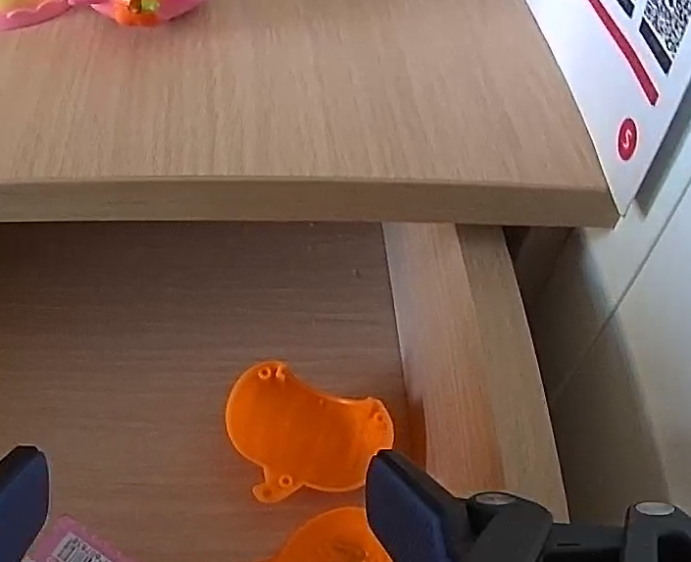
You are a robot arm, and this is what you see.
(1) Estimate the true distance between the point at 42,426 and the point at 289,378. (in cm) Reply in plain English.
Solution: The point at 42,426 and the point at 289,378 are 10.2 cm apart.
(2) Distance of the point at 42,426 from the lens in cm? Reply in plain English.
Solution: The estimated depth of the point at 42,426 from the camera is 27.2 cm.
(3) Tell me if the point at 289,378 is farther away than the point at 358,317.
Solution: no
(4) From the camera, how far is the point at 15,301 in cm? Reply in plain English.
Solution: From the viewpoint of this photo, the point at 15,301 is 30.6 cm away.
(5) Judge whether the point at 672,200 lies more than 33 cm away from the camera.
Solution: no
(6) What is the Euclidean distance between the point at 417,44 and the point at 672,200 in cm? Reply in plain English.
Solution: Between the point at 417,44 and the point at 672,200, the distance is 11.2 cm.
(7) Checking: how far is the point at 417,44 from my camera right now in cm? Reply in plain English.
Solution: The camera sees the point at 417,44 at a depth of 26.3 cm.
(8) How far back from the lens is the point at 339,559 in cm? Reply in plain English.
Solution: Relative to the camera, the point at 339,559 sits at a depth of 24.9 cm.
